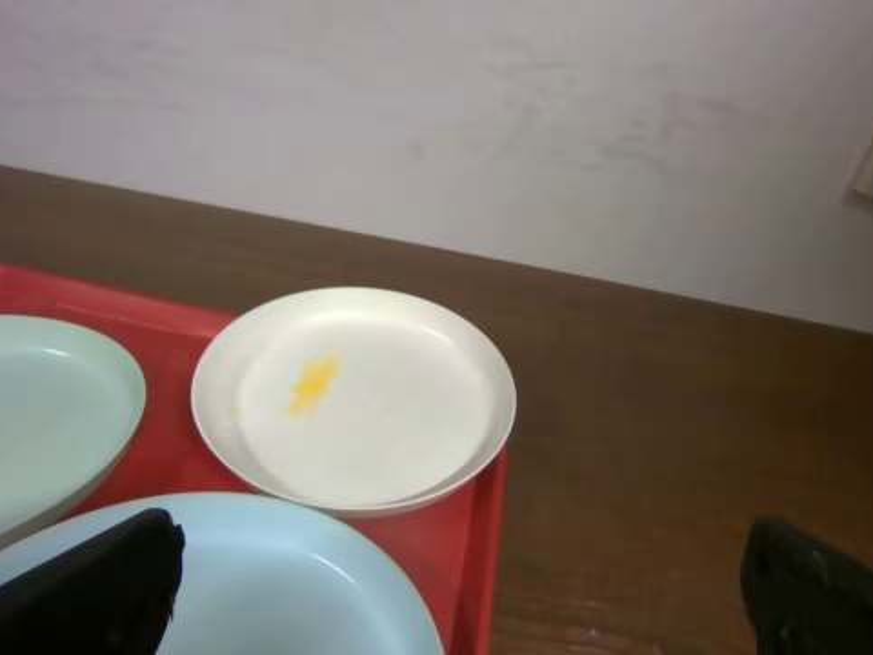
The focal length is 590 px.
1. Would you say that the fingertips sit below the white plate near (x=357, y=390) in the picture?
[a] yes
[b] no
[a] yes
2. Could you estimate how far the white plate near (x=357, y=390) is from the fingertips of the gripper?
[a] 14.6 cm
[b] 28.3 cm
[b] 28.3 cm
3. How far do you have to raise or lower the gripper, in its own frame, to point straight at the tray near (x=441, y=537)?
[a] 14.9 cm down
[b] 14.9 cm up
[a] 14.9 cm down
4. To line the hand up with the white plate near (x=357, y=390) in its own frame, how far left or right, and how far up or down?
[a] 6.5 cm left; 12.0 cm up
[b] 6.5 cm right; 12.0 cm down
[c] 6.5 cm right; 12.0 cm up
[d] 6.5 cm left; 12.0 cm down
[d] 6.5 cm left; 12.0 cm down
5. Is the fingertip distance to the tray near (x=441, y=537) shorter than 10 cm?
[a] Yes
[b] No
[b] No
